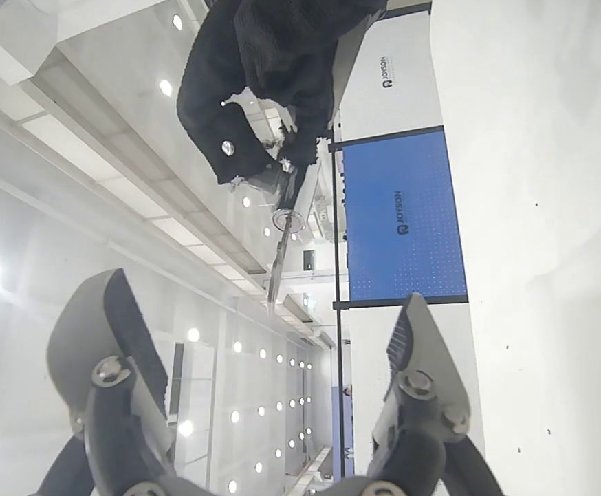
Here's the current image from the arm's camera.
The scene depth at point (157,115) is 552 centimetres.
Measured from the camera, the lock seen at (288,221) is 16 centimetres away.
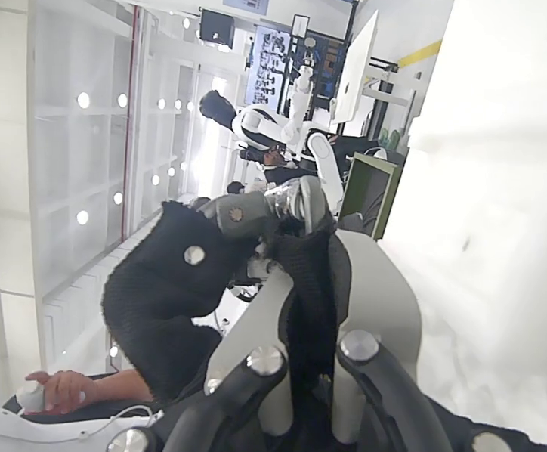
The scene depth at point (184,128) is 638 centimetres.
Measured from the camera, point (136,166) is 633 centimetres away.
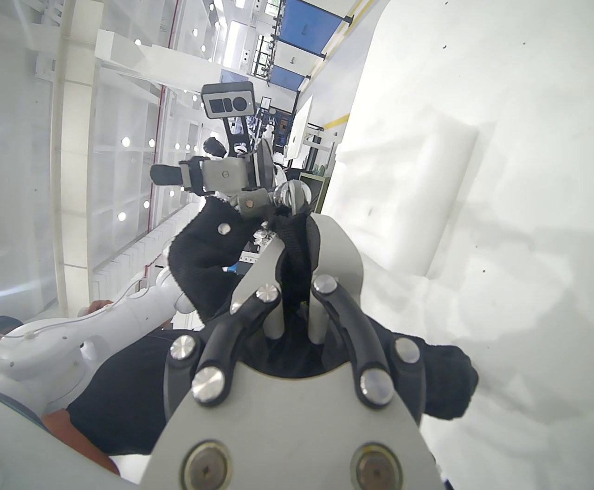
The scene depth at the pale slab seen at (417,186) is 21 centimetres.
Measured from the camera, point (263,95) is 504 centimetres away.
